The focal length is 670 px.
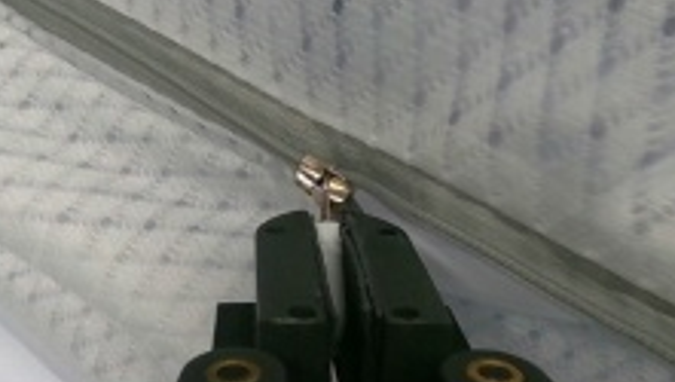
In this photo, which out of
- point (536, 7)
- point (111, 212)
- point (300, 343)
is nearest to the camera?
point (300, 343)

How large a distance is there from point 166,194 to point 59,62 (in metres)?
0.040

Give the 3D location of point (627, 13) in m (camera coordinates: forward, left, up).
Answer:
(0.090, -0.036, 0.022)

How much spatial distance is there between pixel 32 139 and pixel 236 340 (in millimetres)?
77

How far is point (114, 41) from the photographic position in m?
0.137

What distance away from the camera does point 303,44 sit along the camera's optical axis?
4.41 inches

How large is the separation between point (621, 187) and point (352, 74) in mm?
43

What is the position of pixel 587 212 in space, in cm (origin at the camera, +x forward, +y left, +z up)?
(9.8, -3.5, -0.3)

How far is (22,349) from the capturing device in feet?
0.453

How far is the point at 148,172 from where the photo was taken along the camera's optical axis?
0.132m

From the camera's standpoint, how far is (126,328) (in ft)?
0.403

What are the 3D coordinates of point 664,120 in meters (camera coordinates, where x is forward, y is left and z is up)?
(0.091, -0.042, 0.009)

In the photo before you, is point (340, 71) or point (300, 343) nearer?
point (300, 343)

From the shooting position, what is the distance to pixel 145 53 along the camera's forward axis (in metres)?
0.135

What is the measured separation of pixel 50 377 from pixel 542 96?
11.2 centimetres

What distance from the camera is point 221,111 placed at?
132mm

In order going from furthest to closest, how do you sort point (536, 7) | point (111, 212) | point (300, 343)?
1. point (111, 212)
2. point (536, 7)
3. point (300, 343)

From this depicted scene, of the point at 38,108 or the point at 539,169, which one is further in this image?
the point at 38,108

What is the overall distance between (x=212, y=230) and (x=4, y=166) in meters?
0.044

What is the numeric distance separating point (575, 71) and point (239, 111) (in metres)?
0.061

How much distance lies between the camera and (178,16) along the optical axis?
12.7 cm

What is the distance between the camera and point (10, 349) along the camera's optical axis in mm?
138
